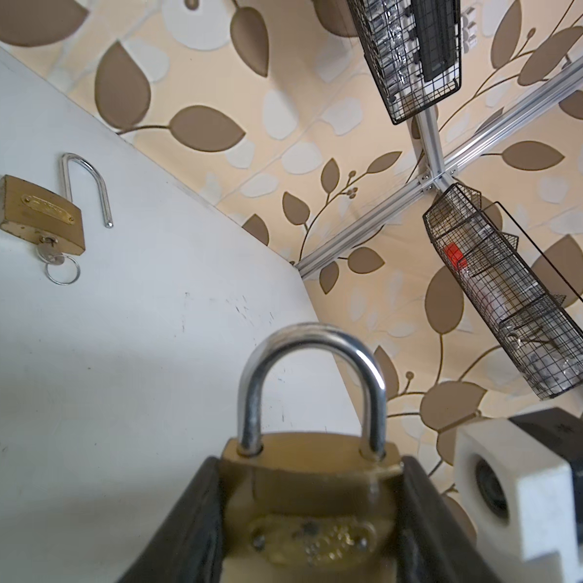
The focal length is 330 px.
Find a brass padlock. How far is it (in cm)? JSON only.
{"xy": [307, 487], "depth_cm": 7.5}
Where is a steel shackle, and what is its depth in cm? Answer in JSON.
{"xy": [310, 334], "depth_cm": 7.9}
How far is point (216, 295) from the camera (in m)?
0.441
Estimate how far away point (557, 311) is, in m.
0.548
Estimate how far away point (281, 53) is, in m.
0.470
